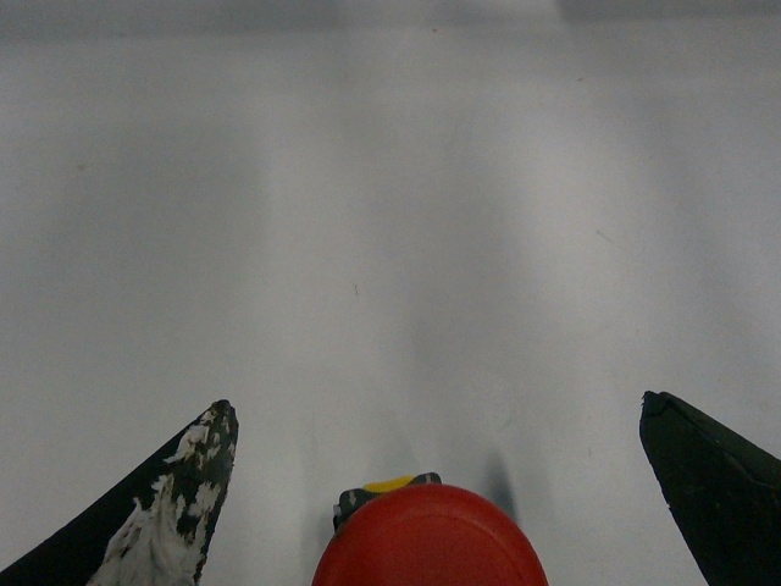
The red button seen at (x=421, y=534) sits 0.027 metres from the gripper's fingertips.
